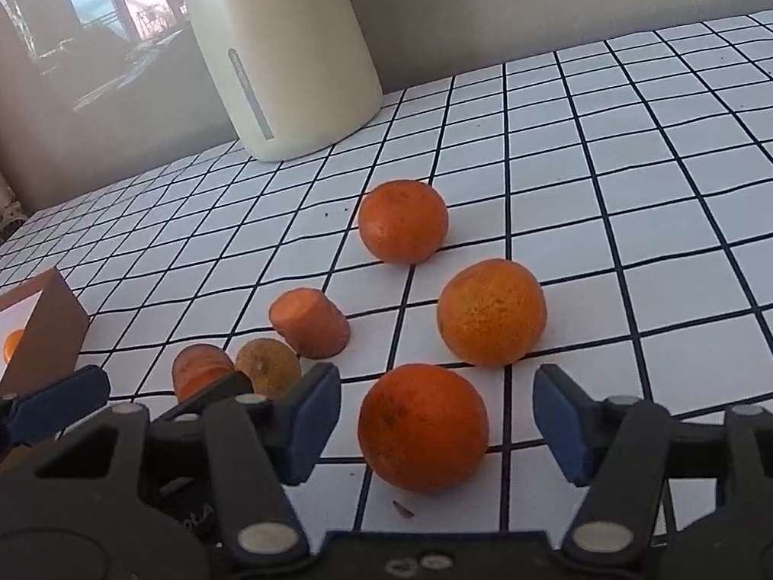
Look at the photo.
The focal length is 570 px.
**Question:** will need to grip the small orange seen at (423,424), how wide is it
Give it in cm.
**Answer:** 3.8 centimetres

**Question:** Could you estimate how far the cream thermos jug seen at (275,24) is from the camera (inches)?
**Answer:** 15.6 inches

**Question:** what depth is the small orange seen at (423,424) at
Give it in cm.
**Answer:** 15.4 centimetres

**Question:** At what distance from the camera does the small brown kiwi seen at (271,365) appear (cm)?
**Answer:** 21.2 centimetres

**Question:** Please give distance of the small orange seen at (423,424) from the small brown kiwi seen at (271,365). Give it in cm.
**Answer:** 8.5 centimetres

